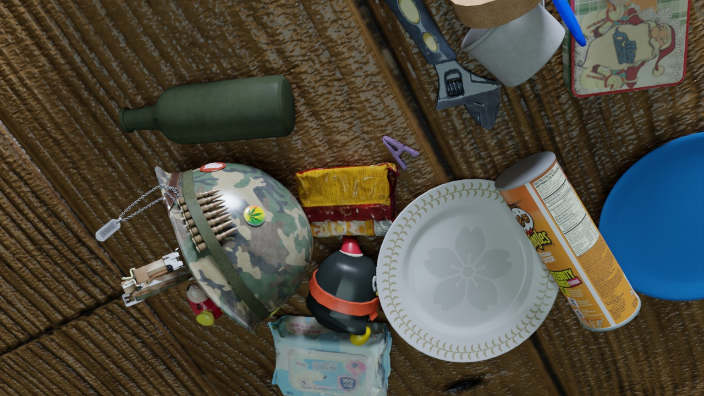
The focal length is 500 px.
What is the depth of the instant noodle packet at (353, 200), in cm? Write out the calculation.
Edges: (298, 200), (395, 200)
Physical size across the view ≈ 12.3 cm
Size in the image = 395 − 298 = 97 px
Distance from the camera = focal length × physical size ÷ size in the image = 500 × 12.3 ÷ 97 = 63.4 cm
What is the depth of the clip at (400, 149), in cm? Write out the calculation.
Edges: (383, 136), (418, 155)
Physical size across the view ≈ 5.0 cm
Size in the image = √((418 − 383)² + (155 − 136)²) = 40 px
Distance from the camera = focal length × physical size ÷ size in the image = 500 × 5.0 ÷ 40 = 62.5 cm
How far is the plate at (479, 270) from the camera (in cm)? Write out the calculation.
Edges: (411, 201), (505, 353)
Physical size across the view ≈ 23.1 cm
Size in the image = √((505 − 411)² + (353 − 201)²) = 179 px
Distance from the camera = focal length × physical size ÷ size in the image = 500 × 23.1 ÷ 179 = 64.5 cm
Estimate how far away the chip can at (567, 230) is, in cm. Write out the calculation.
Edges: (519, 161), (619, 327)
Physical size across the view ≈ 23.3 cm
Size in the image = √((619 − 519)² + (327 − 161)²) = 194 px
Distance from the camera = focal length × physical size ÷ size in the image = 500 × 23.3 ÷ 194 = 60.1 cm
